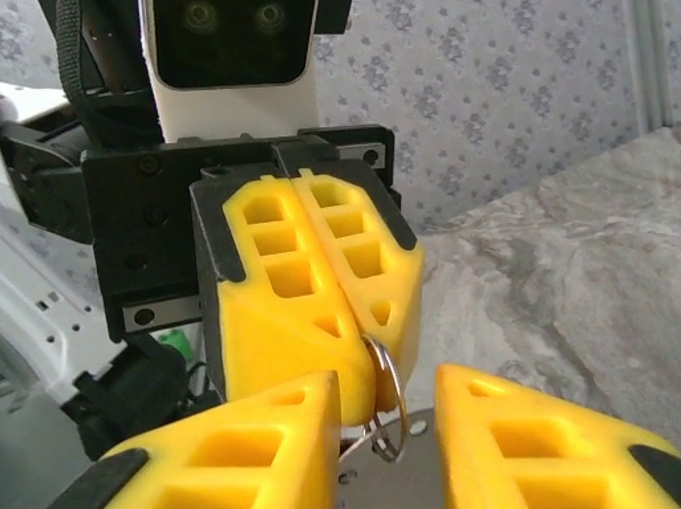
hand-frame displacement to the cut-out located at (x=266, y=208)	left 3 cm / up 1 cm / forward 5 cm
